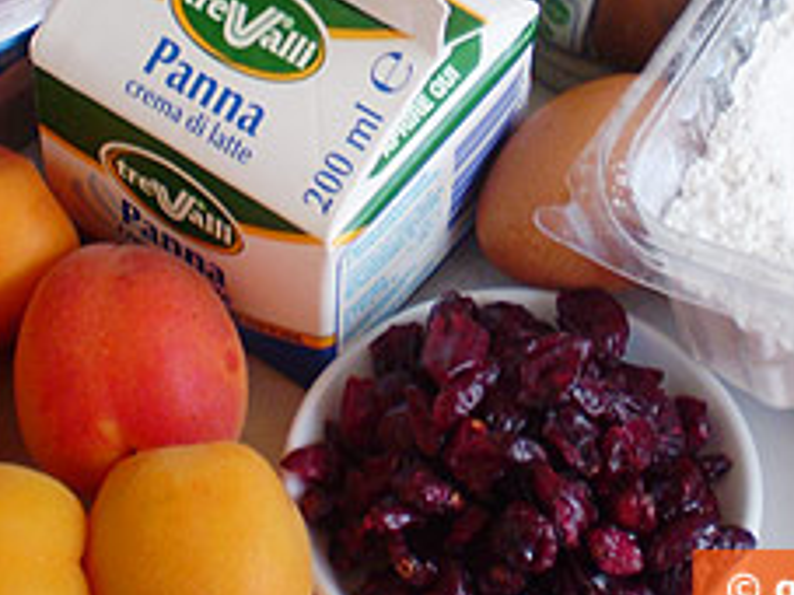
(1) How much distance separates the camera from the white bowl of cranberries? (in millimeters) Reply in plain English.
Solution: The camera is separated from the white bowl of cranberries by 462 mm.
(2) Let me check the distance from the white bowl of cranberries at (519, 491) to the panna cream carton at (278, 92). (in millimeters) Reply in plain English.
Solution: Straight-line distance, the white bowl of cranberries at (519, 491) to the panna cream carton at (278, 92): 90 mm.
